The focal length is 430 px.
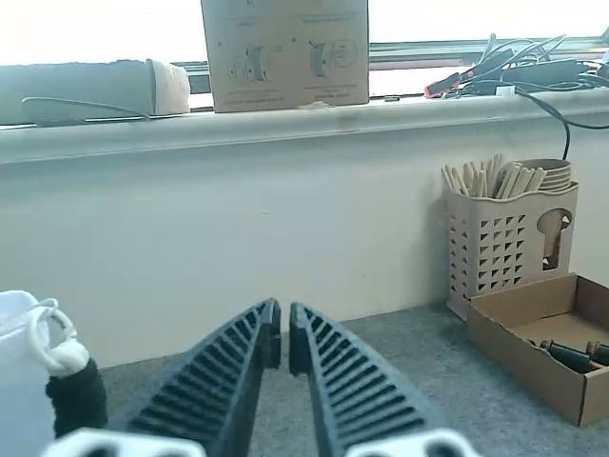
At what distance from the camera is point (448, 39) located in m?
0.60

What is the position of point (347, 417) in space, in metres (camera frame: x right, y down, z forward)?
(0.006, 0.037, 0.084)

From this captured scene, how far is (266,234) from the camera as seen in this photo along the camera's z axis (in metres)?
0.51

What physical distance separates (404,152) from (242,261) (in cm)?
23.9

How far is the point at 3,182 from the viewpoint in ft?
1.37

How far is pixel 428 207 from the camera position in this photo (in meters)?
0.56

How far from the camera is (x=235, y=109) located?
44.0 cm

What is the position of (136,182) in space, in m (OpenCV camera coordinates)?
(-0.189, -0.049, 0.454)

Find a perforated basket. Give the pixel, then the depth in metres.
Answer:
(504, 248), 0.523 metres

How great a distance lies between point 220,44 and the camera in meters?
0.42

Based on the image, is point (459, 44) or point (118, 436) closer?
point (118, 436)

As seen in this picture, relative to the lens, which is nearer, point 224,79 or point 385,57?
point 224,79

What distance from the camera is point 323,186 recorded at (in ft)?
1.68

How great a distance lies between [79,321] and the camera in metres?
0.48

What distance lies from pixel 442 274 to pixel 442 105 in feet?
0.77

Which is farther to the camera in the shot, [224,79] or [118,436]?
[224,79]

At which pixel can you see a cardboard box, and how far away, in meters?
(514, 366), 0.431 meters

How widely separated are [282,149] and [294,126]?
1.70 inches

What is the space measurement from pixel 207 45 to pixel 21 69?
16.7cm
